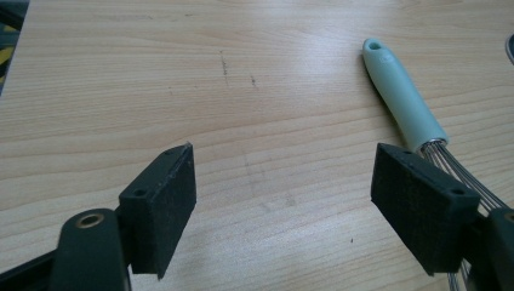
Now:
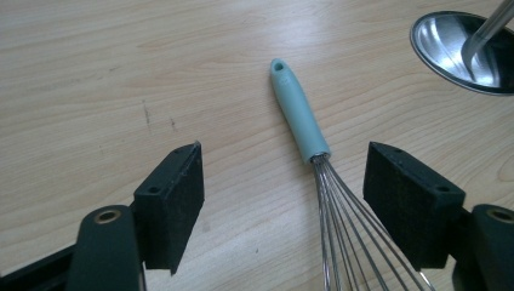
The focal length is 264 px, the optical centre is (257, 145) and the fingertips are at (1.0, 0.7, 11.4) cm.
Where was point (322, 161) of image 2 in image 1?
[437, 149]
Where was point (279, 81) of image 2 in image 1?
[379, 59]
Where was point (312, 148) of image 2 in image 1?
[425, 133]
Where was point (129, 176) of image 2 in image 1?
[200, 125]
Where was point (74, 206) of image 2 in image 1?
[134, 145]
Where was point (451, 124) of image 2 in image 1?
out of view
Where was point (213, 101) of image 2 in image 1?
[298, 68]
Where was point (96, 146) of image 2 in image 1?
[165, 86]
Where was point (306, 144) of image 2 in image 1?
[416, 128]
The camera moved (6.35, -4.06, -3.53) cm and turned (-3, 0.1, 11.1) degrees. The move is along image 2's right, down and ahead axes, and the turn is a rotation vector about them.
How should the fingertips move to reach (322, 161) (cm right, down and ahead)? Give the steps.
In image 1: (437, 149)
Lens distortion: small
With the camera's turn undone = (437, 149) rotated by (3, -0.1, -11.1) degrees = (433, 100)
Shift in x = 433 - 322 = 111 px
Pixels from centre = 433 - 257 = 176 px
Depth = (focal length * move right - pixels from centre * move ahead) / shift = (264 * 6.35 - 176 * (-3.53)) / 111 = (1676.4 - (-621.28)) / 111 = 2297.68 / 111 = 20.7 cm
Right of the camera = (x - centre x) * depth / focal length = (322 - 257) * 20.7 / 264 = 5.1 cm
Down from the camera = (y - centre y) * depth / focal length = (161 - 145) * 20.7 / 264 = 1.3 cm
Offset = (right, down, depth) - fingertips = (5.1, 1.3, 20.7) - (1.0, 0.7, 11.4) = (4.1, 0.6, 9.3) cm
Between the fingers? no
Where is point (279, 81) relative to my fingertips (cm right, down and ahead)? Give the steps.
In image 1: (379, 59)
Lens distortion: small
With the camera's turn undone = (379, 59) rotated by (3, -0.1, -11.1) degrees = (360, 21)
Shift in x = 360 - 279 = 81 px
Pixels from centre = 360 - 257 = 103 px
Depth = (focal length * move right - pixels from centre * move ahead) / shift = (264 * 6.35 - 103 * (-3.53)) / 81 = (1676.4 - (-363.59)) / 81 = 2039.99 / 81 = 25.2 cm
Right of the camera = (x - centre x) * depth / focal length = (279 - 257) * 25.2 / 264 = 2.1 cm
Down from the camera = (y - centre y) * depth / focal length = (81 - 145) * 25.2 / 264 = -6.1 cm
Offset = (right, down, depth) - fingertips = (2.1, -6.1, 25.2) - (1.0, 0.7, 11.4) = (1.1, -6.8, 13.8) cm
Between the fingers? no
